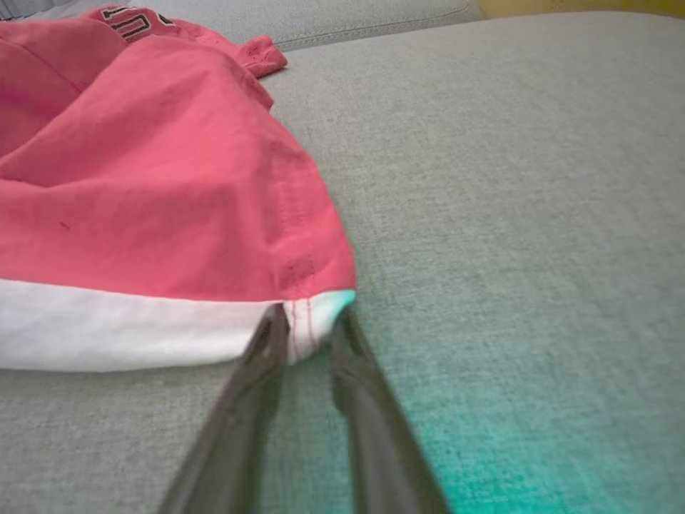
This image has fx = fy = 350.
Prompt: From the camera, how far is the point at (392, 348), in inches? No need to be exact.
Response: About 4 inches.

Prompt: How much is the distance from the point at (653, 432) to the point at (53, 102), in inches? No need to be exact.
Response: About 10 inches.

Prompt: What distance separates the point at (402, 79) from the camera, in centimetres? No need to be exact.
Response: About 21 centimetres.

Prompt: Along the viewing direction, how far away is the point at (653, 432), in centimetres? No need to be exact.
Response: About 8 centimetres.

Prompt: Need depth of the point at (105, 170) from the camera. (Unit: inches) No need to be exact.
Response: About 5 inches.

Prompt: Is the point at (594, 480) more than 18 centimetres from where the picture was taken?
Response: No.

